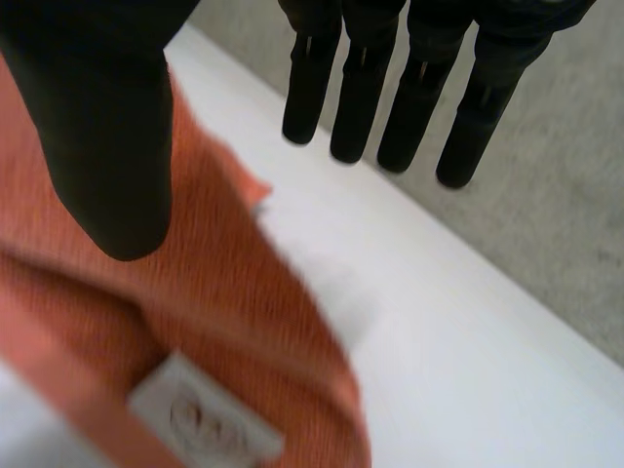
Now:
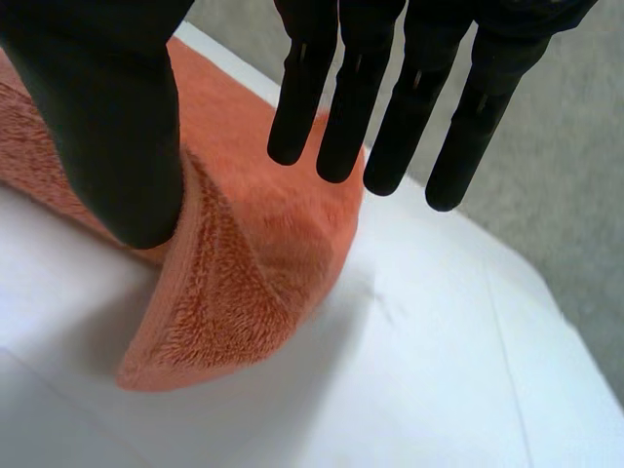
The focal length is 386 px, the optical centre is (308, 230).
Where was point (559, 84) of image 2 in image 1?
out of view
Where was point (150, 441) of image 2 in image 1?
out of view
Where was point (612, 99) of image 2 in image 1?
out of view
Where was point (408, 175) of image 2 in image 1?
[544, 306]
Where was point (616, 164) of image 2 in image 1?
out of view
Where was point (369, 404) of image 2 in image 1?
out of view
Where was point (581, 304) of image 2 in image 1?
out of view
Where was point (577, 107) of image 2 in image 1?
out of view
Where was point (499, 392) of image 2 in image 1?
out of view
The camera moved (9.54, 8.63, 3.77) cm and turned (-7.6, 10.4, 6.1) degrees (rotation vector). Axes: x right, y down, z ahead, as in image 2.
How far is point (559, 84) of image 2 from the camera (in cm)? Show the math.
Match in image 1: out of view, so can't triangulate
Estimated depth ≈ 50.1 cm
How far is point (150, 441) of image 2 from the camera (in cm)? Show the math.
Match in image 1: out of view, so can't triangulate
Estimated depth ≈ 10.9 cm
